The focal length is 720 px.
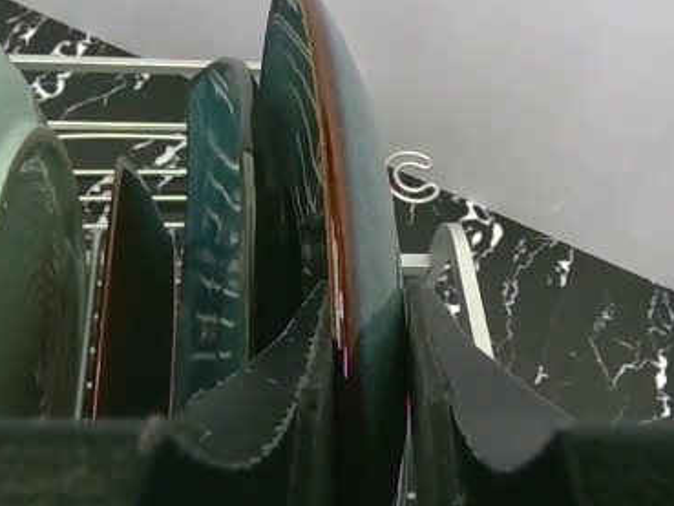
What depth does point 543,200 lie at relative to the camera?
586 mm

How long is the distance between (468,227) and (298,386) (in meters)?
0.531

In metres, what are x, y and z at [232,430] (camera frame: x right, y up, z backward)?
(-0.011, -0.019, -0.078)

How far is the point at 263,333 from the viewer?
0.150 m

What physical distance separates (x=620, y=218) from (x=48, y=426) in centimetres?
58.4

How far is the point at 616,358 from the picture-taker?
559 mm

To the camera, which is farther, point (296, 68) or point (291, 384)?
point (296, 68)

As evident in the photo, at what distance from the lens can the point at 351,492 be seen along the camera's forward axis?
0.375ft

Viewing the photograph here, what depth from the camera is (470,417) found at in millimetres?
80

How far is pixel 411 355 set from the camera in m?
0.112

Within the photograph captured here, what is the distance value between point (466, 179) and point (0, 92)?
0.460 m

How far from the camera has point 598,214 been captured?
0.572 meters

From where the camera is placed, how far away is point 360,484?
11.6 cm

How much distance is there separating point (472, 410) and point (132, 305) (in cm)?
13.5

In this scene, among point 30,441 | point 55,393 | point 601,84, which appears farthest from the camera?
point 601,84

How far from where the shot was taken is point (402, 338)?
0.435 feet

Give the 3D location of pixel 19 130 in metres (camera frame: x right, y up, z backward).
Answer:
(-0.084, 0.033, -0.194)

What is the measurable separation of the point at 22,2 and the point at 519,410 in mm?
717

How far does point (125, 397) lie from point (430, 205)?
456 millimetres

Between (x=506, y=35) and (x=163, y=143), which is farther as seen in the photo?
(x=163, y=143)

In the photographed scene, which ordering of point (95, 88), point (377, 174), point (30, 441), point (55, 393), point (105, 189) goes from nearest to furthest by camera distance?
point (30, 441)
point (377, 174)
point (55, 393)
point (105, 189)
point (95, 88)

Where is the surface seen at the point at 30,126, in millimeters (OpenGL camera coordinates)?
(-85, 35, -201)

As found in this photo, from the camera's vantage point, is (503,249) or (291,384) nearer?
(291,384)
